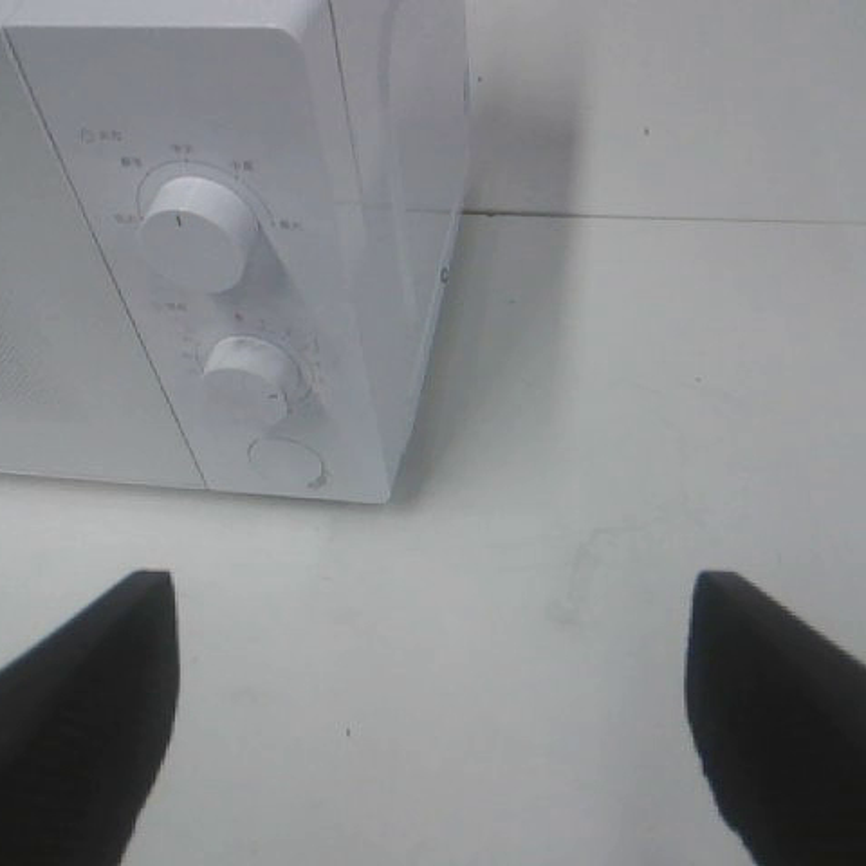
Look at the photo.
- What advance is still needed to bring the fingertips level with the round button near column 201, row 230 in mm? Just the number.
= 199
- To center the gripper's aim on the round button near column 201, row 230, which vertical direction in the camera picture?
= up
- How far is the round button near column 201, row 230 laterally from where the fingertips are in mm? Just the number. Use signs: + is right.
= -73
